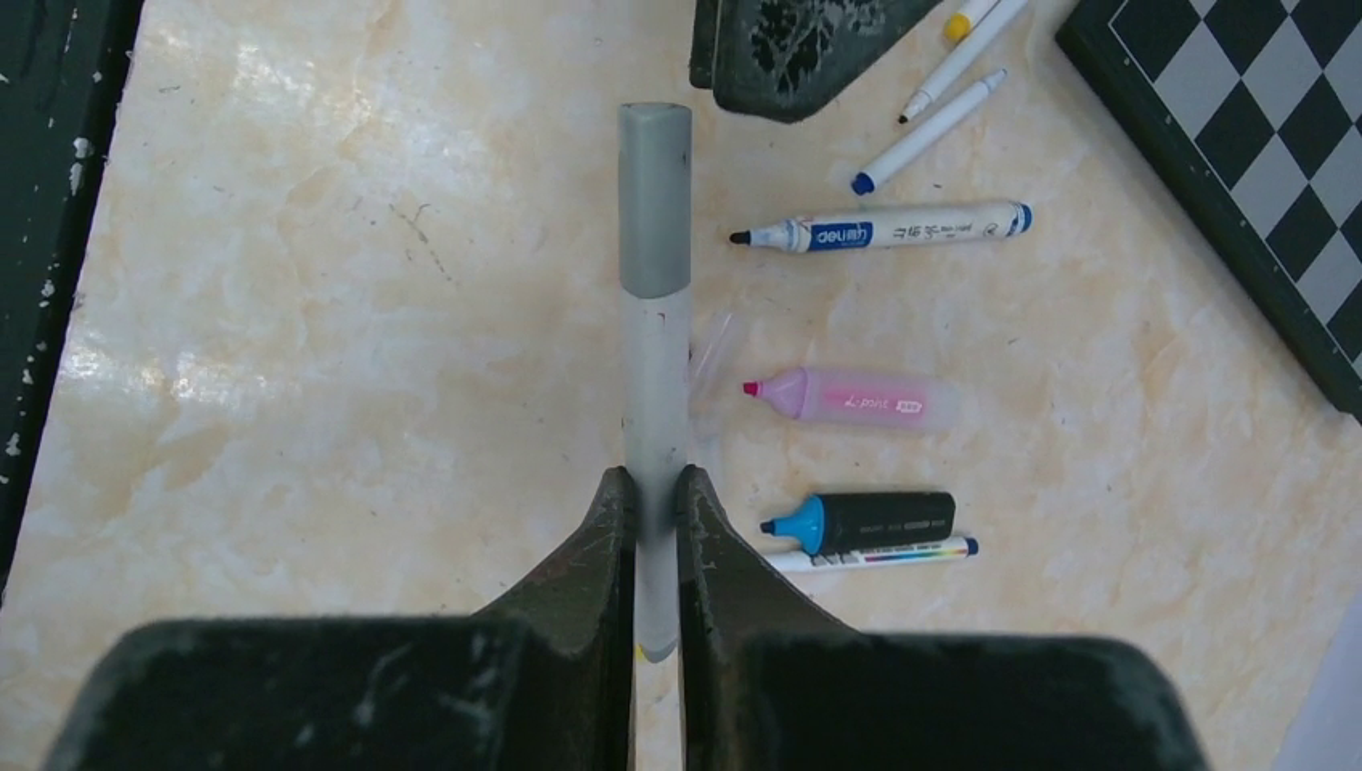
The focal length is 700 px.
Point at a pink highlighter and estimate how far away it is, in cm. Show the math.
Location: (815, 394)
Edge pixels: (849, 423), (853, 372)
Apparent size = √((853 − 849)² + (423 − 372)²) = 51 px
Physical size ≈ 2.2 cm
Depth = focal length × physical size / apparent size = 700 × 2.2 / 51 = 30.2 cm
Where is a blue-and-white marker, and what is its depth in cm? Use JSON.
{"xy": [914, 225], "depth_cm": 28.8}
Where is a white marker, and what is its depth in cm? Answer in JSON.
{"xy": [958, 108], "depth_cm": 29.0}
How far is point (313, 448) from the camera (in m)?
0.253
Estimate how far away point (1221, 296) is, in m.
0.365
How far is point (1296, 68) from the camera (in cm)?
31.9
